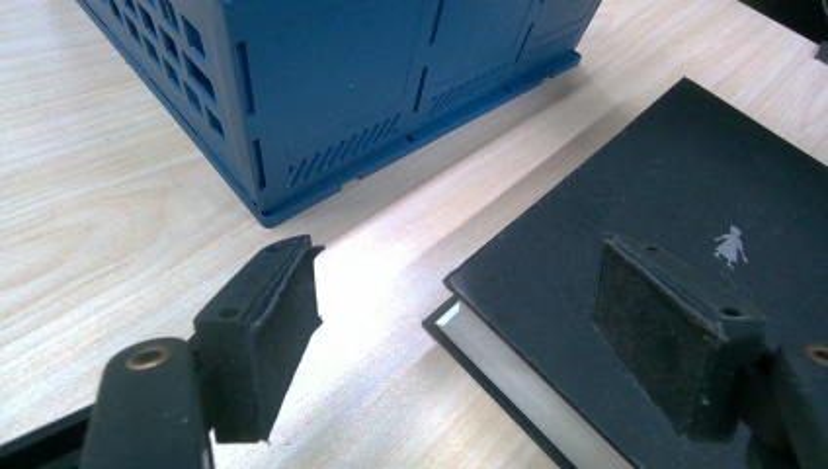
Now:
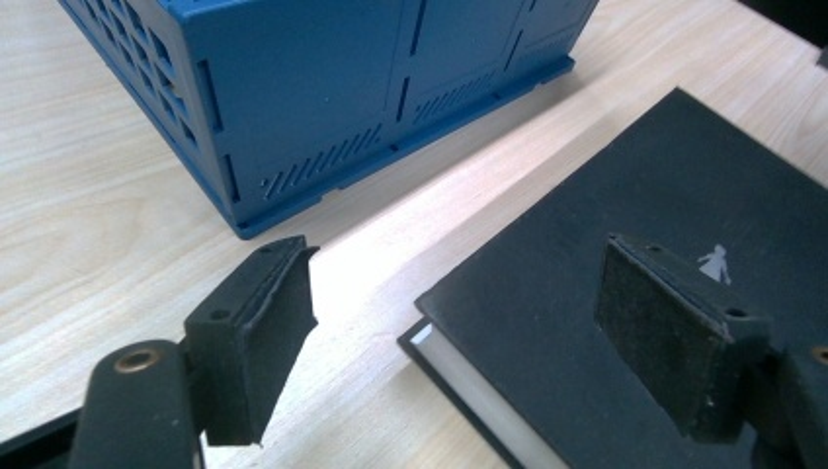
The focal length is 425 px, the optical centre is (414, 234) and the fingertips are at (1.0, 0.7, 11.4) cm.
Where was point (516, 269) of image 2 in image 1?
[539, 248]
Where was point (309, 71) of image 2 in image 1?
[337, 57]
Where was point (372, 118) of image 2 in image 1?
[391, 107]
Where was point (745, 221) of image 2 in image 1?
[758, 203]
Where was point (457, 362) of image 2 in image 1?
[486, 339]
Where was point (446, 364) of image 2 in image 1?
[473, 343]
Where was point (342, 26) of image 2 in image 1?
[369, 12]
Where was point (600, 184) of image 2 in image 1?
[616, 169]
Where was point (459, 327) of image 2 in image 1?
[489, 303]
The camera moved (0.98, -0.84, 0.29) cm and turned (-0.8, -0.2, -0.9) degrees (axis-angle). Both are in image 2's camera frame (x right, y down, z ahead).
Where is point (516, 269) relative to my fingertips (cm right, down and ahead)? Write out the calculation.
Same point in image 1: (539, 248)
Lens distortion: small
With the camera's turn undone = (539, 248) rotated by (0.8, 0.2, 0.9) degrees = (540, 244)
Parallax in y = 244 - 269 = -25 px
Pixels from centre = 244 - 234 = 10 px
Depth = (focal length × move down - pixels from centre × move ahead) / parallax = (425 × (-0.84) - 10 × 0.29) / (-25) = (-357 - 2.9) / (-25) = -359.9 / (-25) = 14.4 cm
Right of the camera = (x - centre x) × depth / focal length = (516 - 414) × 14.4 / 425 = 3.5 cm
Down from the camera = (y - centre y) × depth / focal length = (269 - 234) × 14.4 / 425 = 1.2 cm
From the fingertips = (right, down, depth) - fingertips = (3.5, 1.2, 14.4) - (1.0, 0.7, 11.4) = (2.5, 0.5, 3.0) cm
Between the fingers? no
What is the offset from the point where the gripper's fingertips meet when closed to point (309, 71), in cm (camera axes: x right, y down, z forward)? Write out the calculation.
Same point in image 1: (337, 57)
Lens distortion: small
With the camera's turn undone = (337, 57) rotated by (0.8, 0.2, 0.9) degrees = (341, 49)
Parallax in x = 341 - 309 = 32 px
Pixels from centre = 341 - 414 = -73 px
Depth = (focal length × move right - pixels from centre × move ahead) / parallax = (425 × 0.98 - (-73) × 0.29) / 32 = (416.5 - (-21.17)) / 32 = 437.67 / 32 = 13.7 cm
Right of the camera = (x - centre x) × depth / focal length = (309 - 414) × 13.7 / 425 = -3.4 cm
Down from the camera = (y - centre y) × depth / focal length = (71 - 234) × 13.7 / 425 = -5.3 cm
From the fingertips = (right, down, depth) - fingertips = (-3.4, -5.3, 13.7) - (1.0, 0.7, 11.4) = (-4.4, -6.0, 2.3) cm
Between the fingers? no
